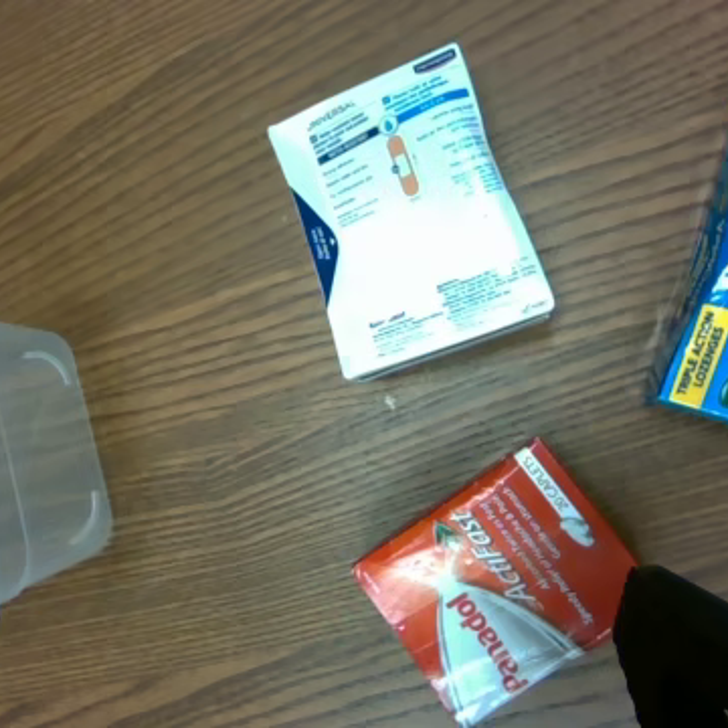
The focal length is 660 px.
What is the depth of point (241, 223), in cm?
30.7
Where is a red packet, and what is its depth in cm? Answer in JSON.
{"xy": [492, 585], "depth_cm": 23.6}
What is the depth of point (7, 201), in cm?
34.9
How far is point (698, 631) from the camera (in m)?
0.076
